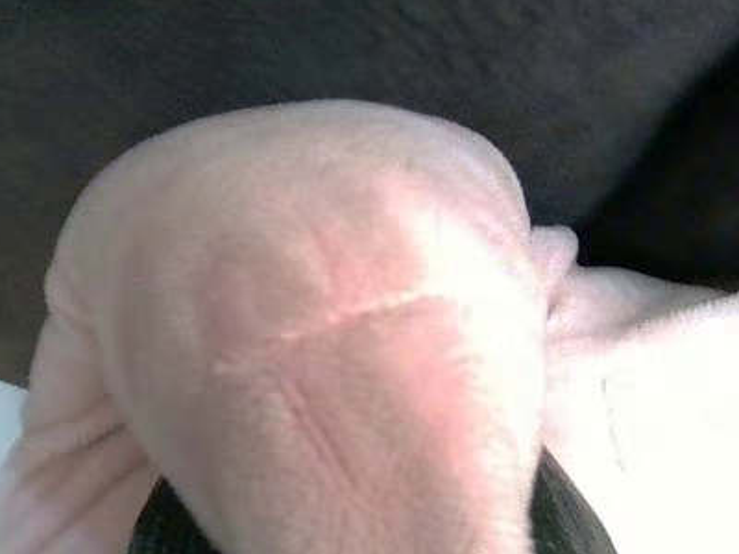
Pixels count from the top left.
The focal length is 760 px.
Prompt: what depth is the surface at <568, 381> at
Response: About 10.7cm.

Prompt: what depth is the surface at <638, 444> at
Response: About 10.4cm.

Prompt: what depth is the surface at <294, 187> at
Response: About 6.2cm.

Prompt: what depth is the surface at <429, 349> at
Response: About 5.7cm.

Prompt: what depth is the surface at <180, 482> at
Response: About 6.0cm.

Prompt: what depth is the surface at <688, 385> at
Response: About 11.0cm.

